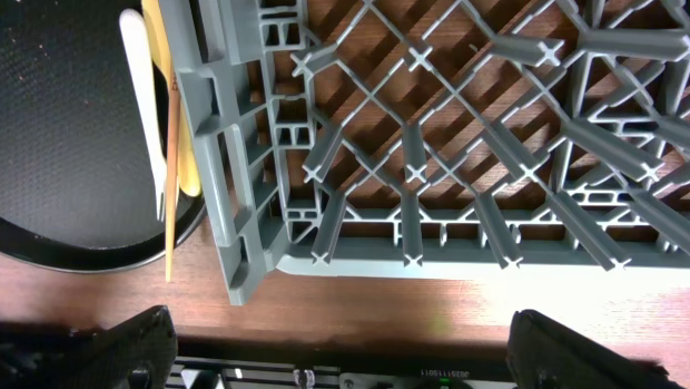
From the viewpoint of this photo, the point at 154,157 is 29cm away.
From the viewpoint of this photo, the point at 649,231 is 27cm away.
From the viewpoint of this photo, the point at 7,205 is 34cm away.
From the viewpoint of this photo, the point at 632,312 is 31cm away.
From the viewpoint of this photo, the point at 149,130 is 28cm away.
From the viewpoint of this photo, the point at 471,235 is 29cm away.
